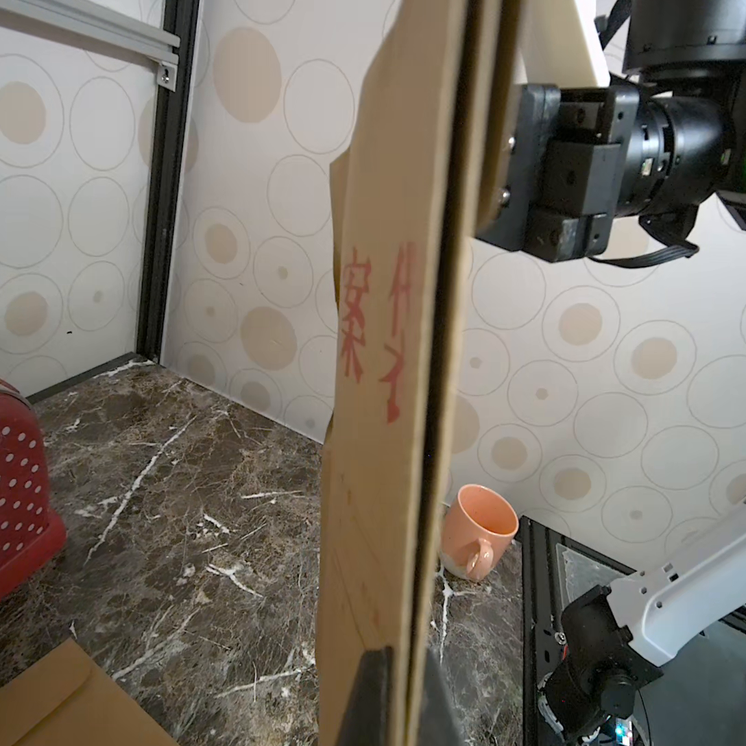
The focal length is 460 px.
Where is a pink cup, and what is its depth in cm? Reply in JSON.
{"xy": [467, 555], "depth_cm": 59.7}
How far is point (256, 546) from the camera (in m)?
0.55
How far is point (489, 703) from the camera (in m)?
0.50
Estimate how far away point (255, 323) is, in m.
0.79
